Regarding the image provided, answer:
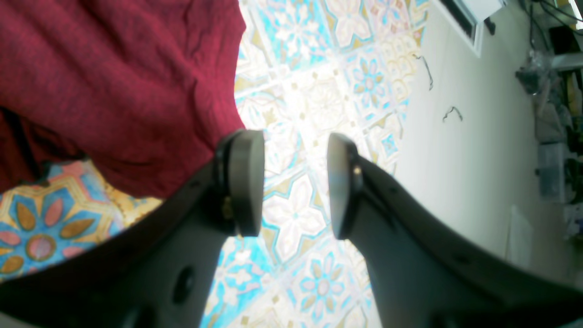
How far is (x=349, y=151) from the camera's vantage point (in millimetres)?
92

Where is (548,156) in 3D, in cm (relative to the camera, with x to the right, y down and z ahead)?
(75.8, -2.4, 72.6)

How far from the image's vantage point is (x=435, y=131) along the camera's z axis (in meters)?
0.418

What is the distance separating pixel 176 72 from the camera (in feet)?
0.628

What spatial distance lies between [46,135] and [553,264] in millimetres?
1212

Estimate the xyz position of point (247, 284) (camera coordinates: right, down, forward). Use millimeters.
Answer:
(-41, 111, 231)

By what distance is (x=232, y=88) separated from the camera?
22.7 centimetres

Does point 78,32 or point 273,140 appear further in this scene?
point 273,140

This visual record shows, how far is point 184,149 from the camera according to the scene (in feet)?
0.574

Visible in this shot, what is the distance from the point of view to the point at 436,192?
16.17 inches

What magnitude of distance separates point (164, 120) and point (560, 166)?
101.4 cm

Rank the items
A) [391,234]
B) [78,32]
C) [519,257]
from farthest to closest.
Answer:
[519,257]
[78,32]
[391,234]

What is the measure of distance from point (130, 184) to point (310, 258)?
186mm

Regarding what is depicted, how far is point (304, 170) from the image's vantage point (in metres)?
0.272

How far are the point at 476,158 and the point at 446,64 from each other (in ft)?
0.658

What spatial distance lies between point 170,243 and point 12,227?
0.559 ft

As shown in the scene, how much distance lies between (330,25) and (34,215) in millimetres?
327

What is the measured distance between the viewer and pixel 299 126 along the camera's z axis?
0.890 ft

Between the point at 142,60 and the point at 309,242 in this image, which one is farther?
the point at 309,242

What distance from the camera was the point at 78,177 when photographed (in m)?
0.171

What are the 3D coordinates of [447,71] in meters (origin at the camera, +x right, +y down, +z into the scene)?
(0.287, -0.170, 0.454)

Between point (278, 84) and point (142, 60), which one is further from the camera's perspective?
point (278, 84)

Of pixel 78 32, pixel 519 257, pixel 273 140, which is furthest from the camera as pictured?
pixel 519 257
